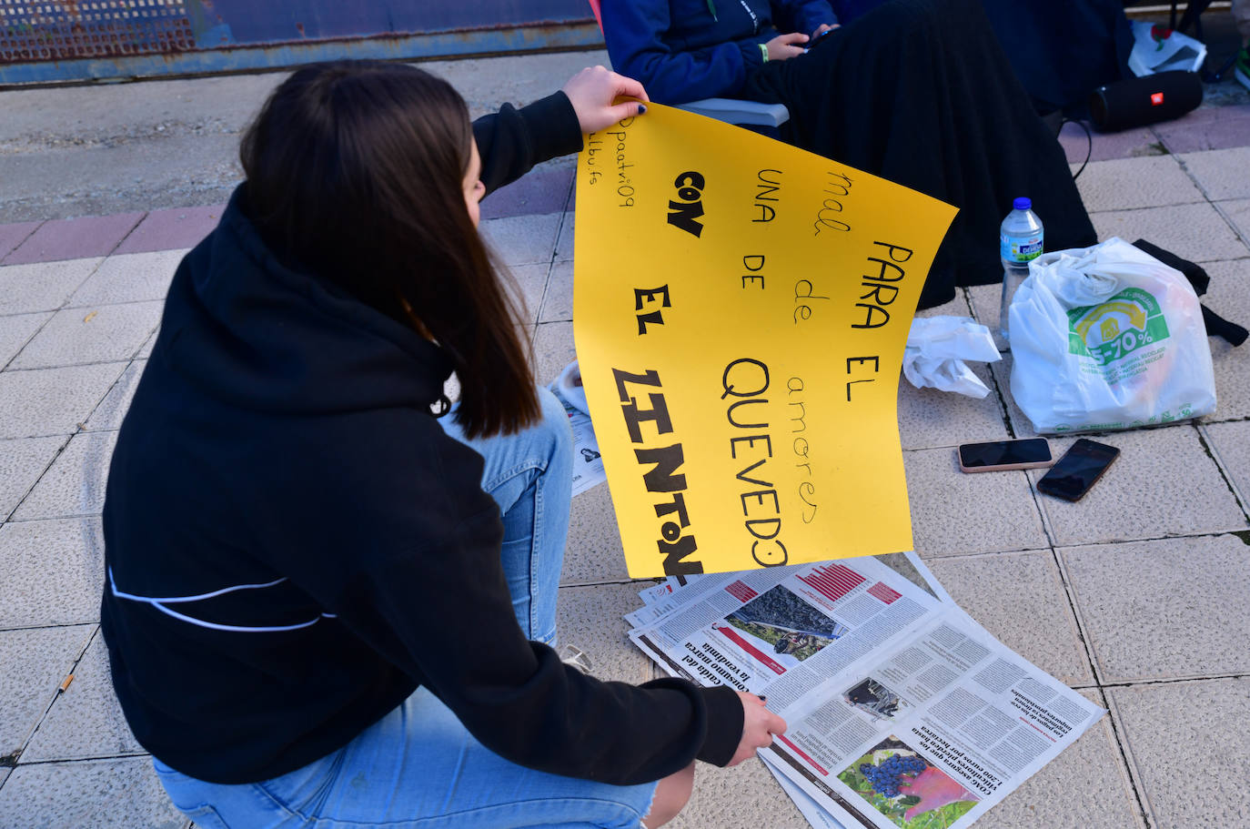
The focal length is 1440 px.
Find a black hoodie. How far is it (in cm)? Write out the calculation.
Pixel: (337, 539)
Opposite edges: (171, 284), (567, 774)
Size in pixels = sqrt((567 - 171)^2 + (774 - 284)^2) = 630 px
Physical size: about 56.4 cm
Distance = focal length * physical size / size in pixels = 1440 * 56.4 / 630 = 128.9 cm
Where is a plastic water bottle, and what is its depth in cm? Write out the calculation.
Pixel: (1016, 253)
Opposite edges: (1003, 339), (1026, 199)
Size in pixels = sqrt((1026 - 1003)^2 + (339 - 199)^2) = 142 px
Physical size: about 23.0 cm
Distance = focal length * physical size / size in pixels = 1440 * 23.0 / 142 = 233.2 cm
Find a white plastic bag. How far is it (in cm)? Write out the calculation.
Pixel: (1106, 343)
Opposite edges: (1009, 313), (1214, 375)
Size in pixels = sqrt((1214 - 1009)^2 + (375 - 313)^2) = 214 px
Physical size: about 31.1 cm
Distance = focal length * physical size / size in pixels = 1440 * 31.1 / 214 = 209.3 cm
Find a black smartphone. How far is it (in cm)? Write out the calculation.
Pixel: (1078, 469)
Opposite edges: (1039, 491), (1113, 447)
Size in pixels = sqrt((1113 - 1039)^2 + (491 - 447)^2) = 86 px
Physical size: about 12.3 cm
Distance = focal length * physical size / size in pixels = 1440 * 12.3 / 86 = 206.0 cm
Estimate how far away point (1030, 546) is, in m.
1.921
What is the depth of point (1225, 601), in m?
1.801
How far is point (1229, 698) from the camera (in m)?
1.689
